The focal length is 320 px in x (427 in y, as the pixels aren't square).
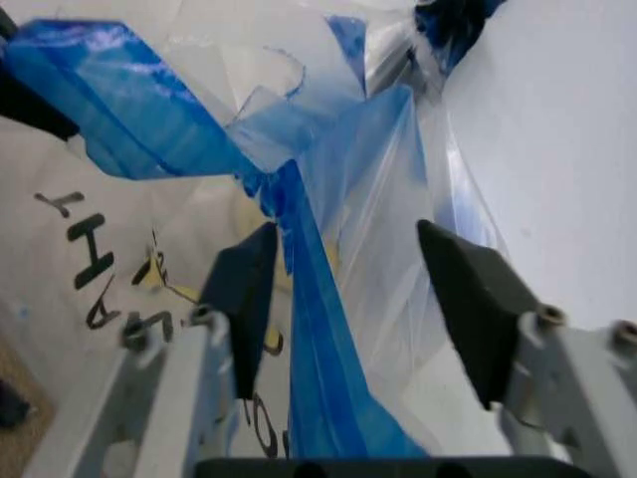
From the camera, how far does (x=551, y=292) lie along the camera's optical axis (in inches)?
9.73

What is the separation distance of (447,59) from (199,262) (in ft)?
0.871

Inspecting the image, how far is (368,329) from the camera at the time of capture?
29.2cm

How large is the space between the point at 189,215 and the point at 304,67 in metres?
0.159

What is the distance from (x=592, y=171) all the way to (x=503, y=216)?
0.201ft

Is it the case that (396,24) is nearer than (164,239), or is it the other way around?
(396,24)

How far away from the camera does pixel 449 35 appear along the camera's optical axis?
0.775ft

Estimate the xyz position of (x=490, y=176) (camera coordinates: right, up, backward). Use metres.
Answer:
(0.141, 0.039, -0.257)

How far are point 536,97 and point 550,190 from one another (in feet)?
0.177

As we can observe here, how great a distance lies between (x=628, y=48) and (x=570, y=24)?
0.037m

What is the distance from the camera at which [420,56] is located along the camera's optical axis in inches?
9.79

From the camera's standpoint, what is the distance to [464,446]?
0.931 feet

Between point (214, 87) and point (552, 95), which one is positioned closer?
point (552, 95)

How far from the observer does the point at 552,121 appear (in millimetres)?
237

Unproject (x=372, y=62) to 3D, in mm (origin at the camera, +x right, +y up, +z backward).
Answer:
(49, 113, -270)

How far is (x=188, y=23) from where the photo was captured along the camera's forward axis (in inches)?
14.16

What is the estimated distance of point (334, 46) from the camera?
0.939 ft

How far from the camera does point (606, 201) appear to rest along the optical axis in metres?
0.229

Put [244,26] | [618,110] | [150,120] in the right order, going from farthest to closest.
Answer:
[244,26] → [618,110] → [150,120]

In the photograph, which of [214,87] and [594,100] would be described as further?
[214,87]

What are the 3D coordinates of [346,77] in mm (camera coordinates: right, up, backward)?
(28, 107, -279)

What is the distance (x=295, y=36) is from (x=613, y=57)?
245 mm

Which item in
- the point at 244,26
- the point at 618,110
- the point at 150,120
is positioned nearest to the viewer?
the point at 150,120
